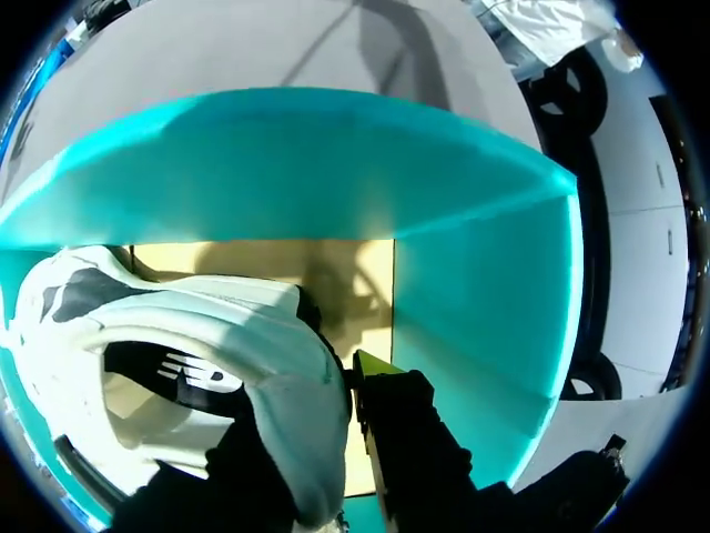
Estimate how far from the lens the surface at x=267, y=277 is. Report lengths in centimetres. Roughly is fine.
16
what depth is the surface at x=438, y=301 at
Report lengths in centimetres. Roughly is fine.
12
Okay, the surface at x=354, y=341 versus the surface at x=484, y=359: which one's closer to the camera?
surface at x=484, y=359
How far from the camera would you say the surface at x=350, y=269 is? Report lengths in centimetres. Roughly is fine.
17
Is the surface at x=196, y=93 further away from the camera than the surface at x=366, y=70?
no
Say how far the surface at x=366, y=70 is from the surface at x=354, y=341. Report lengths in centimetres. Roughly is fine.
25
